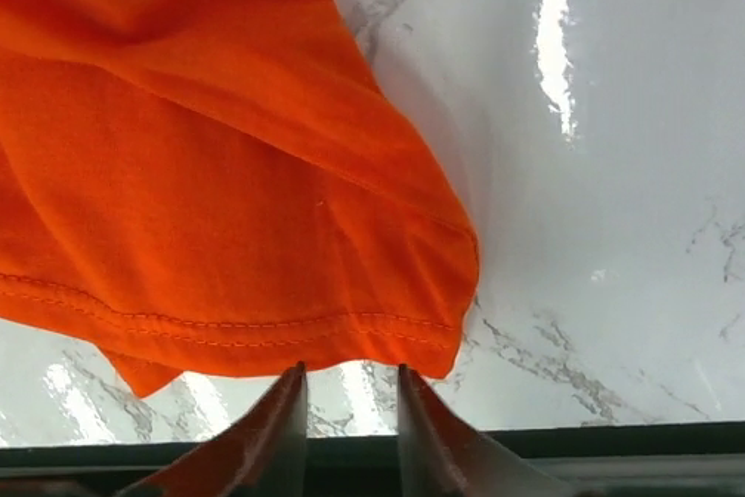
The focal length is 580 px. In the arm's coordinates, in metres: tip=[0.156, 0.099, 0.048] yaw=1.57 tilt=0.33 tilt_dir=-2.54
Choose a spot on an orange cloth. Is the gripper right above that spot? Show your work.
Orange cloth: pixel (151, 157)
Going straight down, the gripper lands at: (371, 311)
Offset right in the picture ≈ -0.055 m
Offset up in the picture ≈ 0.049 m
Picture right, in the arm's axes = (cos(yaw), sin(yaw)) = (cos(1.57), sin(1.57)) = (0.001, 1.000)
Picture up, in the arm's axes = (-sin(yaw), cos(yaw)) = (-1.000, 0.001)
Move = offset right × picture right + offset up × picture up = -0.055 × (0.001, 1.000) + 0.049 × (-1.000, 0.001) = (-0.049, -0.055) m
Target = tip + move = (0.156, 0.099) + (-0.049, -0.055) = (0.107, 0.044) m
Distance to move = √((-0.049)² + (-0.055)²) = 0.074 m
Lined up (within 0.02 m)? 0.074 ≥ 0.02, so no
